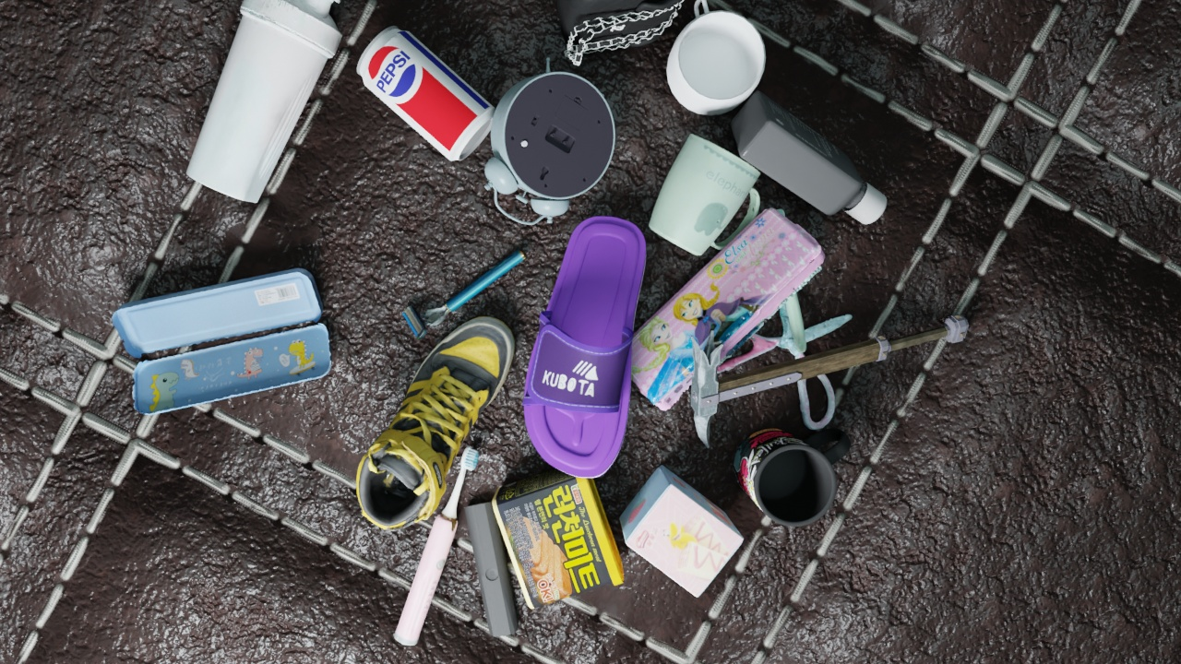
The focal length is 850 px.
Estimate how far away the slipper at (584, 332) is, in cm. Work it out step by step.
Edges: (598, 217), (568, 474)
Real size across the line of sight: about 25.5 cm
Size in pixels = sqrt((598 - 568)^2 + (474 - 217)^2) = 259 px
Depth = focal length * real size / size in pixels = 850 * 25.5 / 259 = 83.7 cm
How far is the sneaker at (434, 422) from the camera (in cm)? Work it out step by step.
Edges: (489, 317), (379, 528)
Real size across the line of sight: about 23.9 cm
Size in pixels = sqrt((489 - 379)^2 + (528 - 317)^2) = 238 px
Depth = focal length * real size / size in pixels = 850 * 23.9 / 238 = 85.4 cm
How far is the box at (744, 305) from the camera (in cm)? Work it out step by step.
Edges: (637, 387), (804, 228)
Real size across the line of sight: about 24.0 cm
Size in pixels = sqrt((804 - 637)^2 + (387 - 228)^2) = 231 px
Depth = focal length * real size / size in pixels = 850 * 24.0 / 231 = 88.3 cm
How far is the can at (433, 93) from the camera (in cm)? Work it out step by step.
Edges: (369, 43), (482, 142)
Real size across the line of sight: about 15.1 cm
Size in pixels = sqrt((482 - 369)^2 + (142 - 43)^2) = 150 px
Depth = focal length * real size / size in pixels = 850 * 15.1 / 150 = 85.6 cm
